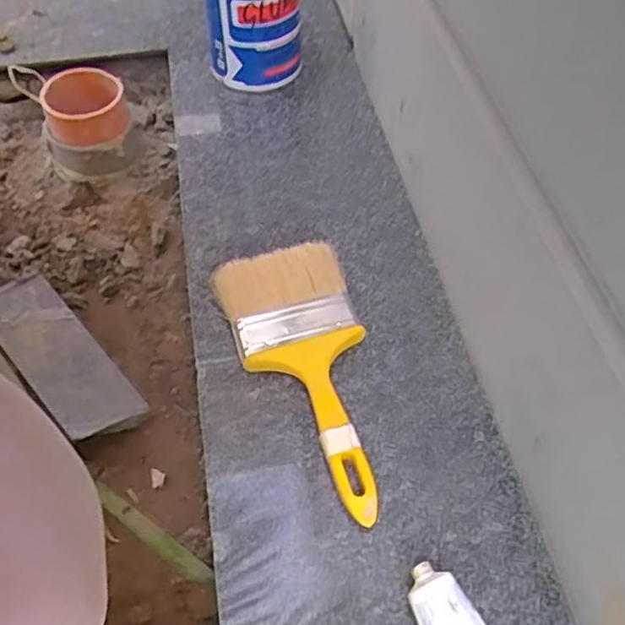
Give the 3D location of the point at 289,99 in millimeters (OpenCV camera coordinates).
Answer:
(-25, -227, 695)

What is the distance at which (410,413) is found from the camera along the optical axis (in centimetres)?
48.3

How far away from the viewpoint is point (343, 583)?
41.2cm

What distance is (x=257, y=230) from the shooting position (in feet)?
1.930

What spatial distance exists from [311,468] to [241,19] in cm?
43.6

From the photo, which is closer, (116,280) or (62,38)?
(116,280)

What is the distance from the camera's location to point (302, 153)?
2.104ft

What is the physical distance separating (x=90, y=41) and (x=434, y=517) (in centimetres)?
65.8

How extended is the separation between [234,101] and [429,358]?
1.208 feet

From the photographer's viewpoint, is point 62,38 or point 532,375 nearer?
point 532,375

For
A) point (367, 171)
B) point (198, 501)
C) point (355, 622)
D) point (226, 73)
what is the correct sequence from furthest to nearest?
point (226, 73) > point (367, 171) > point (198, 501) > point (355, 622)

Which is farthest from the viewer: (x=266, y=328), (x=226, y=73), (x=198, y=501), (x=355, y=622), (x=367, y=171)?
(x=226, y=73)

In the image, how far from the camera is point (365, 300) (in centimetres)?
54.6

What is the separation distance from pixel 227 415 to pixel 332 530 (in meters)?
0.113

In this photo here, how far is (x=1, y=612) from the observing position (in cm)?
11.0

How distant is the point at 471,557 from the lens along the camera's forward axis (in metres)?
0.422

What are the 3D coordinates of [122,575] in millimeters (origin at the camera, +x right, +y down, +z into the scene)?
(-155, 214, 532)

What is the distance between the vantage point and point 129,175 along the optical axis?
2.342ft

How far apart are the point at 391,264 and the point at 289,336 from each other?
12.7 cm

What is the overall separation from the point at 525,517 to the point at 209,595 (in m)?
0.249

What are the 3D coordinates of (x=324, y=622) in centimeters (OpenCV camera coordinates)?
(0.7, 18.9, 39.8)

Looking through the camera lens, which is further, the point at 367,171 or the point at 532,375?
the point at 367,171

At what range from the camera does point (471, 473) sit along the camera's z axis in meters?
0.456
